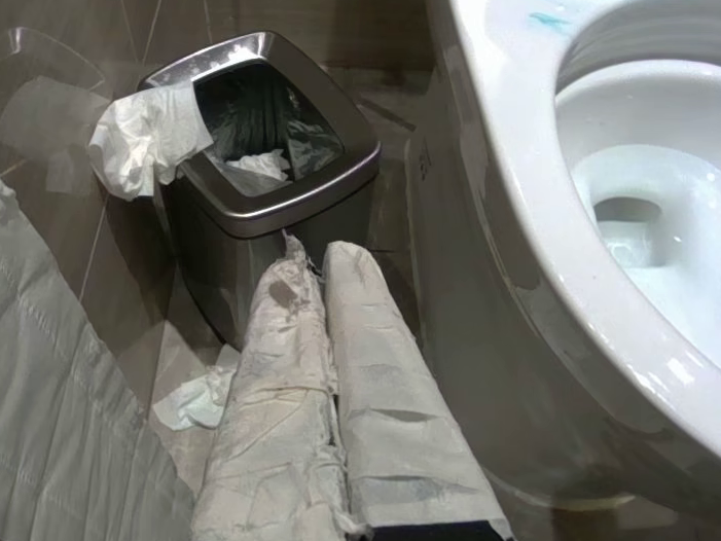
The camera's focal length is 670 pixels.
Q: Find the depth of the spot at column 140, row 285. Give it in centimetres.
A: 75.4 cm.
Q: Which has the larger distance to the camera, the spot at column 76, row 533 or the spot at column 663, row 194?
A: The spot at column 663, row 194.
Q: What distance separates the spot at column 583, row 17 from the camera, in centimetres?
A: 55.5 cm.
